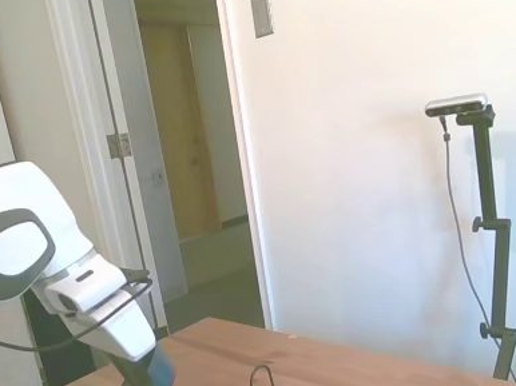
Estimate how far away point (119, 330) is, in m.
0.591
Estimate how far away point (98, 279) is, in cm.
60.0
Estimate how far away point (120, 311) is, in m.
0.595
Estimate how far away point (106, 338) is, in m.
0.627
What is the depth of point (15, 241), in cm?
53.8
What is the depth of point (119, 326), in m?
0.592
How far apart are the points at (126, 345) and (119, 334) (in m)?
0.015
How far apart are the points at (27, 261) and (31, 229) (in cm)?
3.6
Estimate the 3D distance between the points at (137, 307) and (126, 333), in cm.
3.1
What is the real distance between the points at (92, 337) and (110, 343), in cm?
5.3
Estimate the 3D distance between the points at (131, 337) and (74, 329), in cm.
16.0
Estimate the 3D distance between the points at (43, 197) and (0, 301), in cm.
12.8
